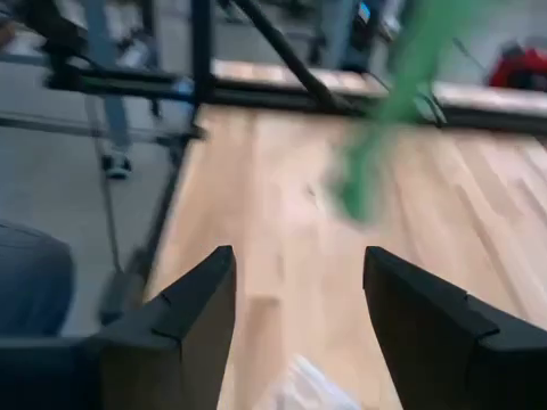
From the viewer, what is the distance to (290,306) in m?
0.39

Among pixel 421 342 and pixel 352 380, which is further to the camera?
pixel 352 380

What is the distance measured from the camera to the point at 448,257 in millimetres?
460

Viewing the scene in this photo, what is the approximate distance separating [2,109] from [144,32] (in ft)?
2.65

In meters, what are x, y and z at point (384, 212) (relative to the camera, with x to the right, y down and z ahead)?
(0.152, 0.010, 0.507)

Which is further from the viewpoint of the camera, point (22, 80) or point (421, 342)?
point (22, 80)

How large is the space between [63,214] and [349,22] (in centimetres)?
178.1

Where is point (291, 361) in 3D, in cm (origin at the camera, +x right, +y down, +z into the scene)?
(1.7, 14.7, 34.8)

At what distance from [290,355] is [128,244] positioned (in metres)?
1.09

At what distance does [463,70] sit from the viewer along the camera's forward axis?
2.78 meters

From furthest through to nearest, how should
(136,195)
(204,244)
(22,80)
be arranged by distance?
(22,80) → (136,195) → (204,244)

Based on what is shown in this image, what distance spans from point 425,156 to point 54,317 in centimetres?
61.3

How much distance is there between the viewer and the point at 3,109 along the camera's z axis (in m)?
1.77

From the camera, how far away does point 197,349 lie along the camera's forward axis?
0.06 metres

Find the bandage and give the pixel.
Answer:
(390, 108)

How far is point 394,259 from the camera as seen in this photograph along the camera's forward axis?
95mm

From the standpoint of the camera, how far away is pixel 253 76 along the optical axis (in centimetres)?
71.7

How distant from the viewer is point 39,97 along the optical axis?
6.158 feet
